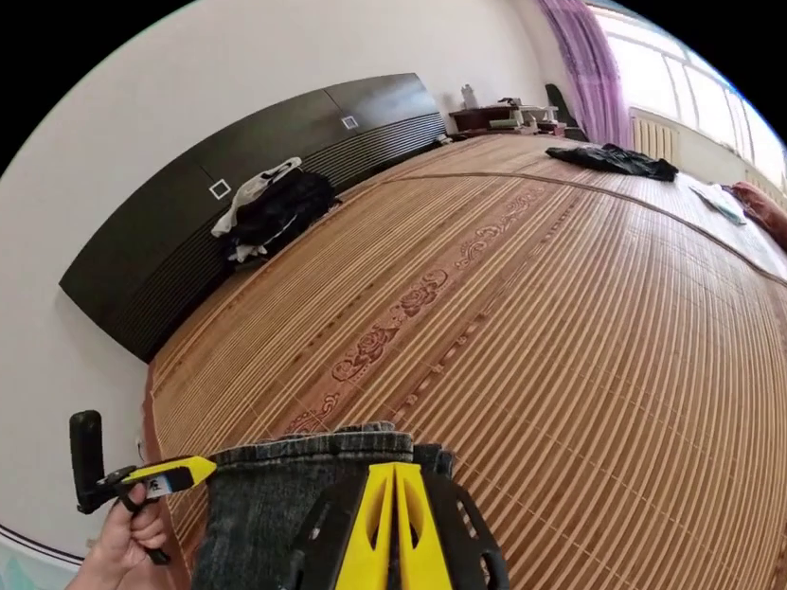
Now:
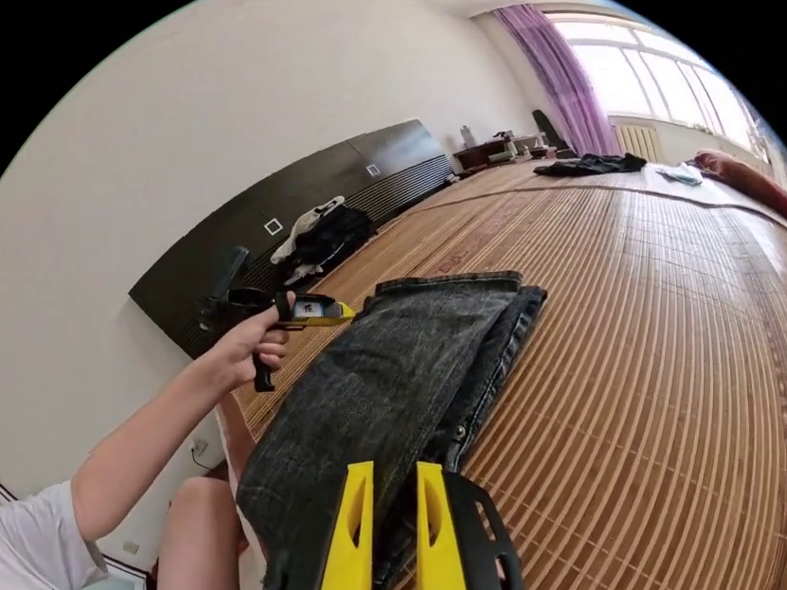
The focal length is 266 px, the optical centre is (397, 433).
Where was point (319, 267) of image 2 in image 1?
[262, 248]
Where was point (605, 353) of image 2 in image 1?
[580, 552]
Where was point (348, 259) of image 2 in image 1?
[299, 240]
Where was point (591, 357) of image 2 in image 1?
[561, 555]
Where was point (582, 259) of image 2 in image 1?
[598, 343]
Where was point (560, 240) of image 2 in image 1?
[571, 290]
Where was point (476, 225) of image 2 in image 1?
[460, 226]
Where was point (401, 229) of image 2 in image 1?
[366, 205]
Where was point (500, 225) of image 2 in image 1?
[492, 236]
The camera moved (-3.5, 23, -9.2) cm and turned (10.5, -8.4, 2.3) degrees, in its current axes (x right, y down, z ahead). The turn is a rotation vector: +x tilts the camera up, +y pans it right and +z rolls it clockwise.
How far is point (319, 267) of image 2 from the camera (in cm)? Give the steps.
Same point in image 1: (262, 248)
Lens distortion: too large to triangulate
Depth by eye ≈ 98.5 cm
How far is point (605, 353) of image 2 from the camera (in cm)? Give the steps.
Same point in image 1: (580, 552)
Lens distortion: too large to triangulate
Depth by eye ≈ 24.4 cm
